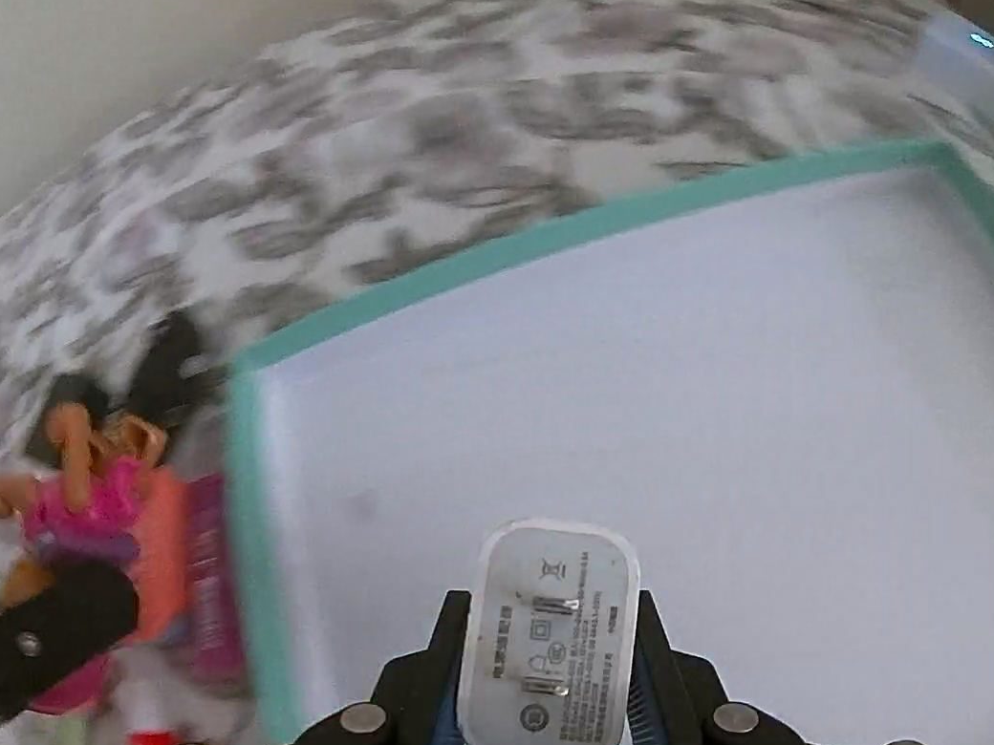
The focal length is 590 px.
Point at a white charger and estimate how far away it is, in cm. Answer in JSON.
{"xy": [548, 646], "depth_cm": 9.0}
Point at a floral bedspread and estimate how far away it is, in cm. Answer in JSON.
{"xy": [493, 96], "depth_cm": 23.9}
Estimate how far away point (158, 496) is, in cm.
19.5
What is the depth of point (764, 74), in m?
0.229
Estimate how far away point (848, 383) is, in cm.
17.5
